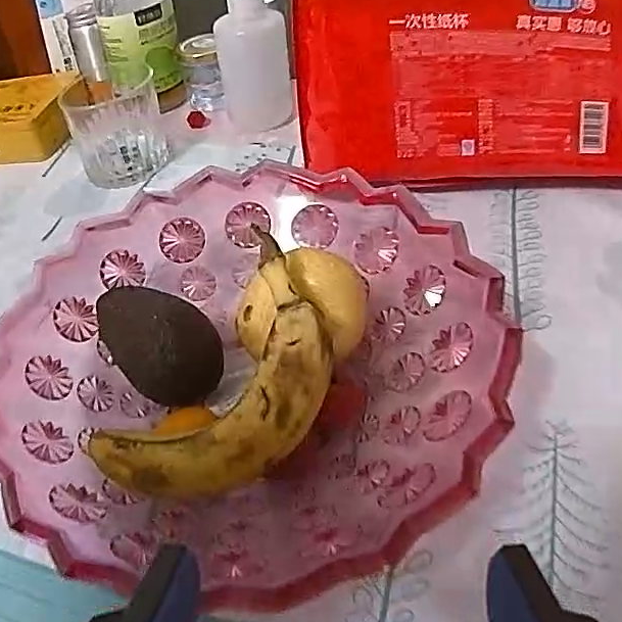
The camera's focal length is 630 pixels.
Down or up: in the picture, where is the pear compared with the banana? up
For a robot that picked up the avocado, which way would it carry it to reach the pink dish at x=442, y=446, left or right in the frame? right
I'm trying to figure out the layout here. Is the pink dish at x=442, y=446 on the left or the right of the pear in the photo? right
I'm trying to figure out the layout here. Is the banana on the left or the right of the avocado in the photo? right
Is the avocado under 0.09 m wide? yes
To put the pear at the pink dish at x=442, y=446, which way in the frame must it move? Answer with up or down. down
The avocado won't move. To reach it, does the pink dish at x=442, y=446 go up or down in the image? up
